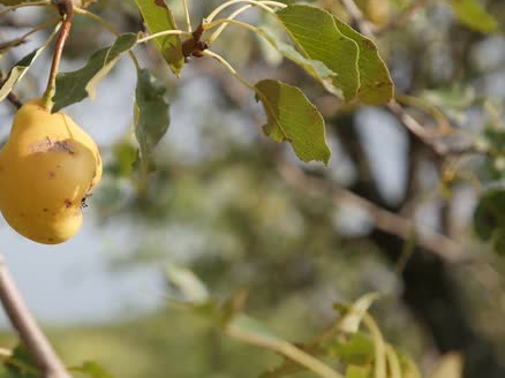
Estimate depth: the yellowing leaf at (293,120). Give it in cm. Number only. 63
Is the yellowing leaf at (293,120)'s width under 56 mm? yep
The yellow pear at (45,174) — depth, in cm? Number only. 58
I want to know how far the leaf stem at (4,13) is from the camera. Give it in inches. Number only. 25
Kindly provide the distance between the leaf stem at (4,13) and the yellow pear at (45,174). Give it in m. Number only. 0.10
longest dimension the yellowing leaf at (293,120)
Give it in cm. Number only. 5
